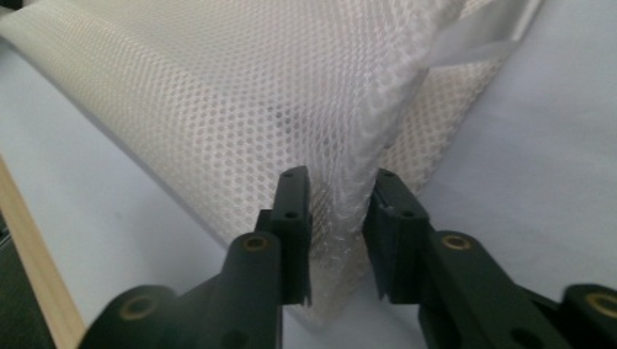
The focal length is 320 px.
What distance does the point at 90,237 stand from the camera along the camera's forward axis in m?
0.162

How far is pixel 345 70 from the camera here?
0.146m

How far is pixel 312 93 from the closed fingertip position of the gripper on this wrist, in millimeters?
54

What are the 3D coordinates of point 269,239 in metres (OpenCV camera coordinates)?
(-0.008, 0.014, 0.070)

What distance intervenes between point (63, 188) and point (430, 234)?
0.208m

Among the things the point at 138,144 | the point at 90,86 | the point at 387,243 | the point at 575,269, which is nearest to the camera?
the point at 387,243

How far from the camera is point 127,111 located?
170mm

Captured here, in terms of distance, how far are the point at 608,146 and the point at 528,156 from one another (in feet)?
0.085

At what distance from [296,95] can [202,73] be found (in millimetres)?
56

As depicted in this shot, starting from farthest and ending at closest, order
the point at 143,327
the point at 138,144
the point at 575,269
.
1. the point at 138,144
2. the point at 575,269
3. the point at 143,327

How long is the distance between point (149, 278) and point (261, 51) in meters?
0.127

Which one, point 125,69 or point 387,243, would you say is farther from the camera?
point 125,69

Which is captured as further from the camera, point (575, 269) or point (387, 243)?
point (575, 269)

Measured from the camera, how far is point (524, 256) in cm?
10.5

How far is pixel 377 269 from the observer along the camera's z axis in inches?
3.18

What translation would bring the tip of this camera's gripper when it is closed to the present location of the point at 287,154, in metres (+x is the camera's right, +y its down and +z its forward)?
(-0.017, -0.014, 0.009)

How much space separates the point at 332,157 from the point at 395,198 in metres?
0.031

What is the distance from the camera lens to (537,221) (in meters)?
0.109

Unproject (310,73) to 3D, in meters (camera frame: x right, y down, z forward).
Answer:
(0.001, -0.050, 0.156)

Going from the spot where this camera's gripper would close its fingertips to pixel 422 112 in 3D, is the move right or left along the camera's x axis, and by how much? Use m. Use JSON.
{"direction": "right", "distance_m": 0.034}

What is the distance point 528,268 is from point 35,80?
1.160 feet

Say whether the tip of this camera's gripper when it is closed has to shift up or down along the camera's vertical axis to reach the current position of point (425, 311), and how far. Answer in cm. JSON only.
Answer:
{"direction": "down", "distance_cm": 2.3}

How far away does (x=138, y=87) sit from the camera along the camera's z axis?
0.172 metres

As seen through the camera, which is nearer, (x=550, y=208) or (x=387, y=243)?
(x=387, y=243)

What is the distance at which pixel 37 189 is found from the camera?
0.192m

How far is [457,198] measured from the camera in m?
0.121

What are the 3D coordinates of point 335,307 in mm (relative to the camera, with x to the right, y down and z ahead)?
(8, 40, 94)
